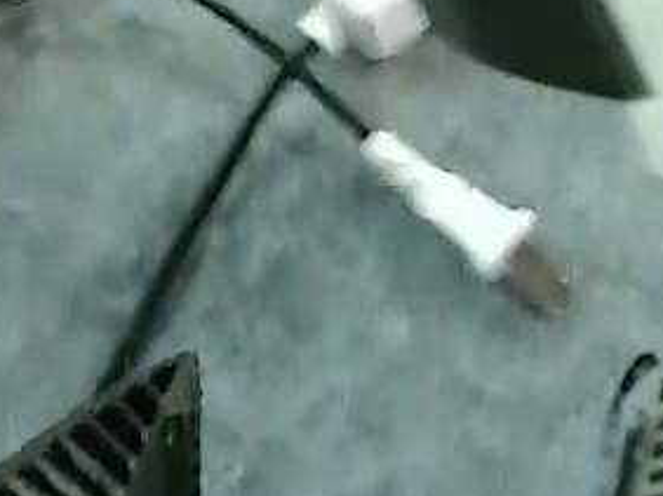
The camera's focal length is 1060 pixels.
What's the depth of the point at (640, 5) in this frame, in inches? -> The distance from the camera to the point at (640, 5) is 3.4 inches.
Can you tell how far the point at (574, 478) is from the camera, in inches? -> The point at (574, 478) appears at a camera distance of 8.4 inches.
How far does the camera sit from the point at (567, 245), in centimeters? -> Looking through the camera, the point at (567, 245) is about 22.7 centimeters away.
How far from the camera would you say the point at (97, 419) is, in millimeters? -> The point at (97, 419) lies at roughly 114 millimeters from the camera.
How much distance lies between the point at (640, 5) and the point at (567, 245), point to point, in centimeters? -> The actual distance between the point at (640, 5) and the point at (567, 245) is close to 14.4 centimeters.
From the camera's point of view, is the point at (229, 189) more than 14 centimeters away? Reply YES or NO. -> YES
